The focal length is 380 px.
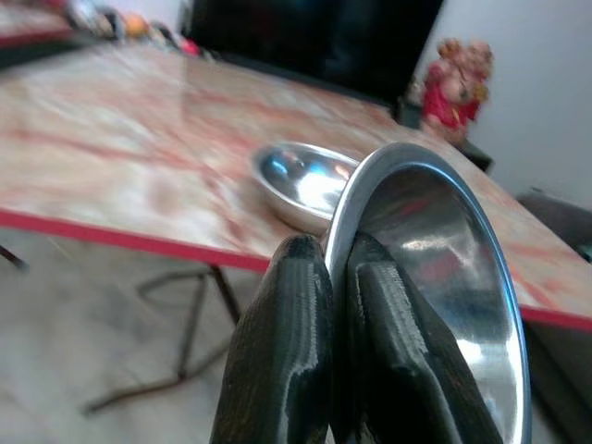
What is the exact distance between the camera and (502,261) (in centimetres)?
17.1

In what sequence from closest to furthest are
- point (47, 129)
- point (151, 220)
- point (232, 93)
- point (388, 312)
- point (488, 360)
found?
point (388, 312) → point (488, 360) → point (151, 220) → point (47, 129) → point (232, 93)

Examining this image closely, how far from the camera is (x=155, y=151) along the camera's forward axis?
0.44 metres

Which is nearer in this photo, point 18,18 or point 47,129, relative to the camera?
point 47,129

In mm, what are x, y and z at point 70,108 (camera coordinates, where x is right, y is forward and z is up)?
(-290, 470, 141)

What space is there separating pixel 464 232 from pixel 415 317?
12.3cm

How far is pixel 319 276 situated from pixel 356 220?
0.03 meters

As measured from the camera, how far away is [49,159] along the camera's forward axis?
0.36m

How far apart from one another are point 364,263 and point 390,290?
0.035ft

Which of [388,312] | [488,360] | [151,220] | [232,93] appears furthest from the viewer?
[232,93]

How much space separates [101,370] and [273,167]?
840 millimetres

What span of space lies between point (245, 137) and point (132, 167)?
199mm

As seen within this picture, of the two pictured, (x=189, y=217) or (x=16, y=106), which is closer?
(x=189, y=217)

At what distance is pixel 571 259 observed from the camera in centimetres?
53.8

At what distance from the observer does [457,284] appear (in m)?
0.17

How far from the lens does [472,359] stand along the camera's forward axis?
165 mm

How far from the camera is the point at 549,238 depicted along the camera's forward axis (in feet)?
1.93

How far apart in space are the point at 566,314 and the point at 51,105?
65.2 centimetres

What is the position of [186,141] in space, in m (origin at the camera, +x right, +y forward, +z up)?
(-0.147, 0.484, 0.103)

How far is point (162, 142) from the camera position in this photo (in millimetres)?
459

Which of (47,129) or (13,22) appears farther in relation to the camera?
(13,22)

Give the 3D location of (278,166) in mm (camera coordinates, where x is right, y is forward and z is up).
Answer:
(-24, 427, 61)

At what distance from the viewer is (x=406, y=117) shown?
98.9 cm
